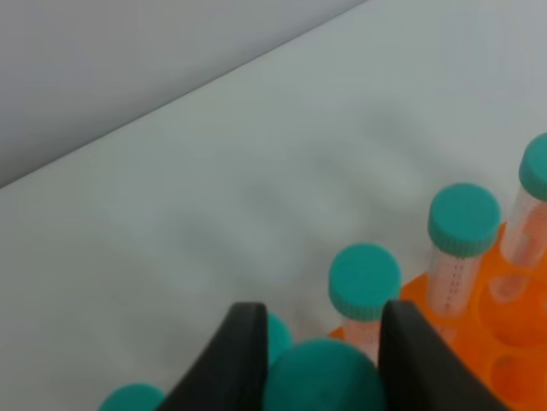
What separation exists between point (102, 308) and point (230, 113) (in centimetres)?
12.6

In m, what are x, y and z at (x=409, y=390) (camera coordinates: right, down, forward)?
(0.020, 0.027, 0.096)

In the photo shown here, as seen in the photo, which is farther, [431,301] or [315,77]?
[315,77]

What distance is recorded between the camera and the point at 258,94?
0.367 metres

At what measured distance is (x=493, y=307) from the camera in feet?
0.833

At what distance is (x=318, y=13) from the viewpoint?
15.67 inches

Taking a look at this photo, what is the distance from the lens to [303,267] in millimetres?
302

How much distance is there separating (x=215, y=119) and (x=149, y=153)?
40 millimetres

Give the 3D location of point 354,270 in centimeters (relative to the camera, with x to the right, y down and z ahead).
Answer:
(2.2, 1.8, 18.0)

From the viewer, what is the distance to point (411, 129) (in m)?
0.340

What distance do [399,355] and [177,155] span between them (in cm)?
26.2

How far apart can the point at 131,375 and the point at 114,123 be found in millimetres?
153

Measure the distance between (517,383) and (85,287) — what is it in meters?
0.191

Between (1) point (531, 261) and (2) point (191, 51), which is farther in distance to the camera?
(2) point (191, 51)

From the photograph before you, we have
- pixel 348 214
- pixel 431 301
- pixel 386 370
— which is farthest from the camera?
pixel 348 214

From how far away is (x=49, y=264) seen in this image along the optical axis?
32.0 cm

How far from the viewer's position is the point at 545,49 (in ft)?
1.183

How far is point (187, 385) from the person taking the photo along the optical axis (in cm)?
9.3

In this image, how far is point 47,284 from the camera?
0.313 m

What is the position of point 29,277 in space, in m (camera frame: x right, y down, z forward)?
(-0.114, 0.034, 0.317)

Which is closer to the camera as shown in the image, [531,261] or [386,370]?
[386,370]

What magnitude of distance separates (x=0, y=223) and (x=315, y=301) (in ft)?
0.538

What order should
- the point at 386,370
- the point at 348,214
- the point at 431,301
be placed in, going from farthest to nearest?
1. the point at 348,214
2. the point at 431,301
3. the point at 386,370
